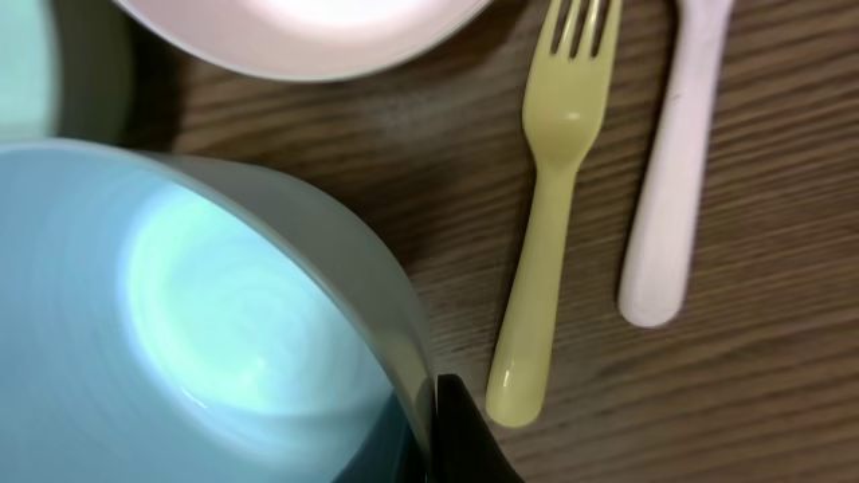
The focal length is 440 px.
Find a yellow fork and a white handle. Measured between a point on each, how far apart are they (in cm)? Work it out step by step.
Yellow fork: pixel (571, 74), depth ~ 13.5 cm
White handle: pixel (658, 260), depth ~ 14.9 cm
Offset across the image ~ 6.8 cm
Depth offset = 14.9 - 13.5 = 1.4 cm
Total distance = sqrt(offset across the image**2 + depth offset**2) = sqrt(6.8**2 + 1.4**2) = 6.9 cm
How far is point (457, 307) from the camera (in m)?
0.167
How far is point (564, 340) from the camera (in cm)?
16.9
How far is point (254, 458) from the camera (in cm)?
12.2
